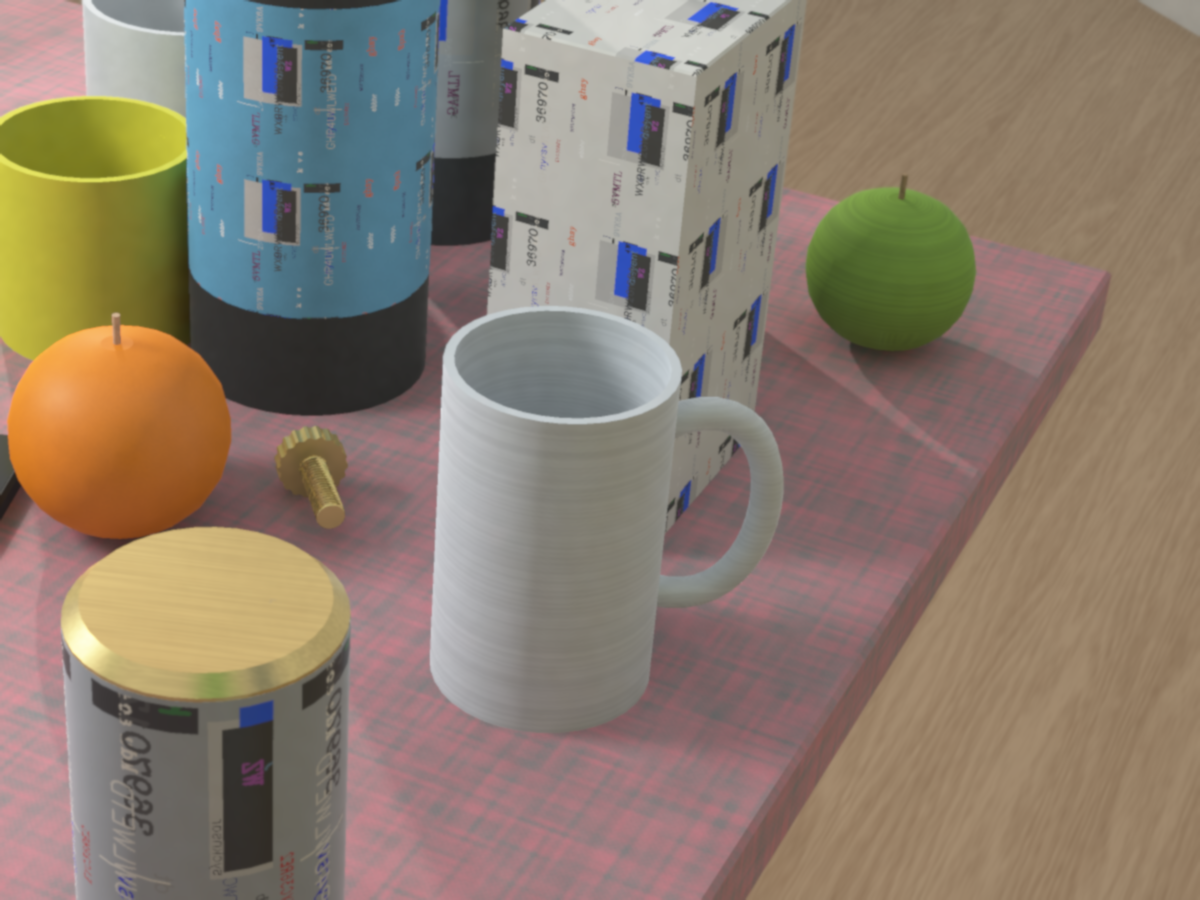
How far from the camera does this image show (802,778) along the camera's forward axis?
711 mm

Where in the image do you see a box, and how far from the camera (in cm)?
[650,182], 71.8 cm

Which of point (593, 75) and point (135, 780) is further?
point (593, 75)

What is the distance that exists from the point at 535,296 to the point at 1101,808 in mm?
1482

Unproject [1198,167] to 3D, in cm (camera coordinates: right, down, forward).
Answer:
(86.1, -40.6, 336.2)

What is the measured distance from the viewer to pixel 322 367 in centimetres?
83.6

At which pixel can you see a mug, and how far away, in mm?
(569, 514), 659 mm

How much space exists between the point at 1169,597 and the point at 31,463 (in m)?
1.845

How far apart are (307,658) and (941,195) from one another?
2.771 meters

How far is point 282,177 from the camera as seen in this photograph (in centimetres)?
79.6

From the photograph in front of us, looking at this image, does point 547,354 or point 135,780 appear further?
point 547,354

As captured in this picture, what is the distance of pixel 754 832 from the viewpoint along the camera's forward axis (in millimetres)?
671

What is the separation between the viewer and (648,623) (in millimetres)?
704

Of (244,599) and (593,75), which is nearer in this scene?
(244,599)

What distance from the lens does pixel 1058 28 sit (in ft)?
12.474

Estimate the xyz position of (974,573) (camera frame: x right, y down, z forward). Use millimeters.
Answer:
(388, 128, 2421)

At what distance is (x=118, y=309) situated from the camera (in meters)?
0.851

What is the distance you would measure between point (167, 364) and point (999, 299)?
1.235ft

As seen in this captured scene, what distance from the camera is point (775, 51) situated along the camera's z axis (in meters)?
0.756
